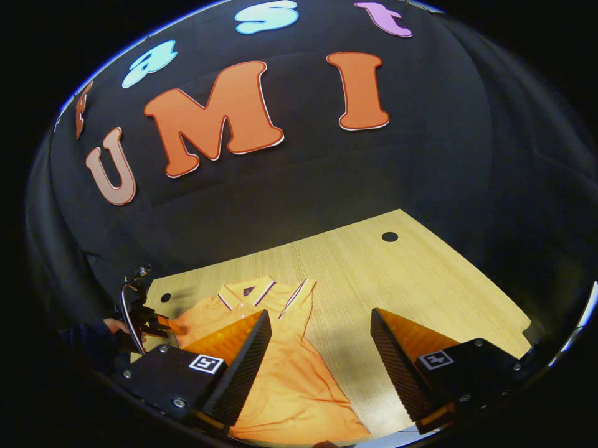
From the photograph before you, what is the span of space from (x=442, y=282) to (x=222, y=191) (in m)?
0.658

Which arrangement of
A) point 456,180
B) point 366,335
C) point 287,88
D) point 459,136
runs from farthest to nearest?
point 456,180
point 459,136
point 287,88
point 366,335

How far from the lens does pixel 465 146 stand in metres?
0.531

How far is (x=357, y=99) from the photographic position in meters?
0.437

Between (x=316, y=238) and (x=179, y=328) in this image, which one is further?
(x=316, y=238)

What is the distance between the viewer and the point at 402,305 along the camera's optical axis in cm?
36.5

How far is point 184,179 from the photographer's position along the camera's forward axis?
0.504 metres

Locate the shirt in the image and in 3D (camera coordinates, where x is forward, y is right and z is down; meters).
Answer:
(288, 373), at (0.281, -0.028, 0.320)

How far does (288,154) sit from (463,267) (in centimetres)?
59.3

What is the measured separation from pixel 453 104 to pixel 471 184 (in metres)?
0.412

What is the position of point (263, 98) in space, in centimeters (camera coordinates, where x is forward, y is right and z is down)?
(41.0, -9.8, -36.1)

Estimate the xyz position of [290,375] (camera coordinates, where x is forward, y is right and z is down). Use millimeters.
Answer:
(275, -24, 323)

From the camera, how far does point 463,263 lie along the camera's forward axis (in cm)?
39.7

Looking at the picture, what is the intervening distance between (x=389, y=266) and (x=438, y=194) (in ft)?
1.548

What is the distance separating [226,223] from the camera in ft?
2.026

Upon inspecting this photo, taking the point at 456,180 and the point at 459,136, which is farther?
the point at 456,180

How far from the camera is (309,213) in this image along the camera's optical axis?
25.80 inches

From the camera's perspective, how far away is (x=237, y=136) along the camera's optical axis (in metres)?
0.463
